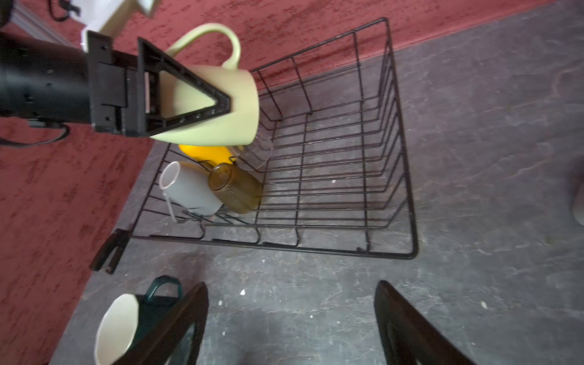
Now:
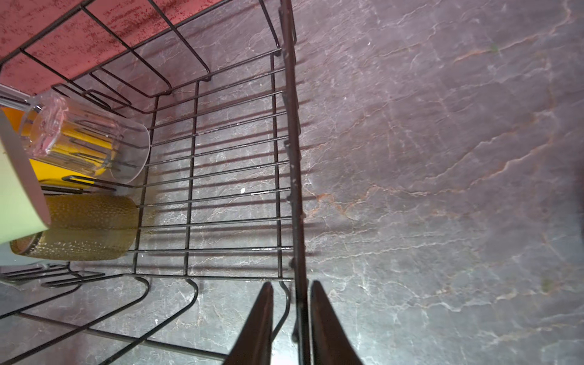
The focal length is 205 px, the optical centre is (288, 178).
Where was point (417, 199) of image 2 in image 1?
[459, 189]
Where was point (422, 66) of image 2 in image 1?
[461, 114]
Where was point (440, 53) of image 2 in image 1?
[474, 108]
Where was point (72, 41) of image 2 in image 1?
hidden
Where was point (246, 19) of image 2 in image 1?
[339, 81]
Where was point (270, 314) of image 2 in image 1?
on the gripper
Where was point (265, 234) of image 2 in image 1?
[349, 208]
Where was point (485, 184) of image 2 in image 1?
[506, 181]
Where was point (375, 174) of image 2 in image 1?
[430, 174]
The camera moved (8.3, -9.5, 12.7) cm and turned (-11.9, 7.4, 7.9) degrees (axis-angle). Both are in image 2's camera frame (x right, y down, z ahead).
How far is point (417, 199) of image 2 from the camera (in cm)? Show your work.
In image 1: (459, 189)
Lens distortion: small
Corrected for the turn = (459, 189) rotated by (11.9, -7.4, -7.9) degrees = (418, 127)
Disparity in y = 127 - 199 = -72 px
Pixels from centre = 127 - 178 = -51 px
Depth = (focal length · move down - pixels from centre · move ahead) / disparity = (205 · (-9.5) - (-51) · 12.7) / (-72) = (-1947.5 - (-647.7)) / (-72) = -1299.8 / (-72) = 18.1 cm
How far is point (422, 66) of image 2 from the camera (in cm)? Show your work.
In image 1: (461, 114)
Lens distortion: small, but non-square pixels can throw off triangulation
Estimated depth ≈ 19.8 cm
